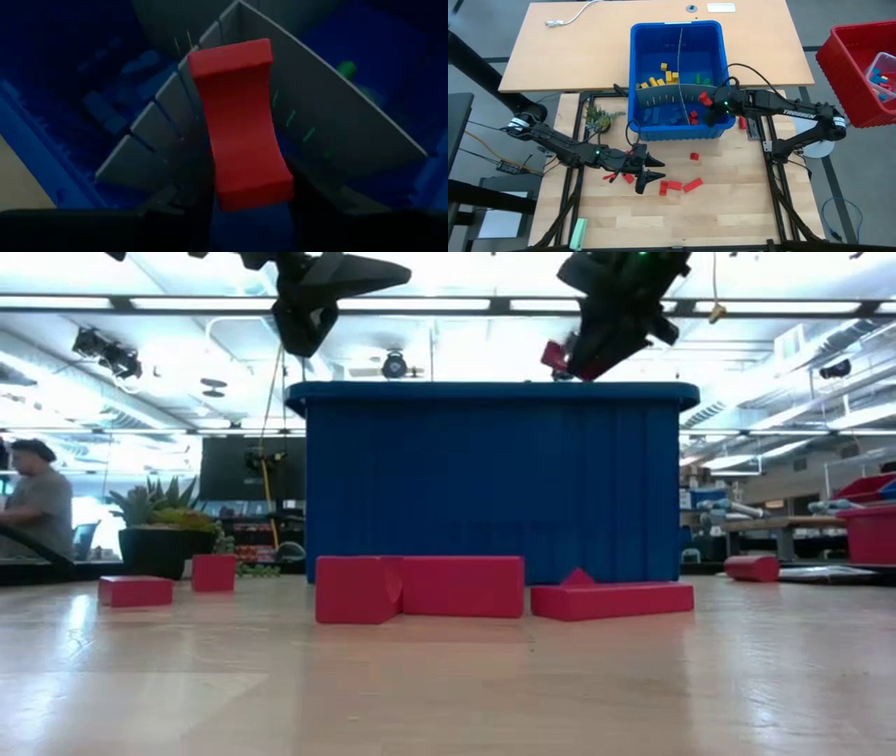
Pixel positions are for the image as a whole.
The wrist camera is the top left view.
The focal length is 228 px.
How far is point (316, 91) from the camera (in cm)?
21.3
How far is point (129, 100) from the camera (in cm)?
37.8
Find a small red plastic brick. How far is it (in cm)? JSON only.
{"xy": [241, 126], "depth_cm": 9.8}
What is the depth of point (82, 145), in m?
0.20
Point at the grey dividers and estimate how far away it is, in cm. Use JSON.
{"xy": [168, 118], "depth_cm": 21.2}
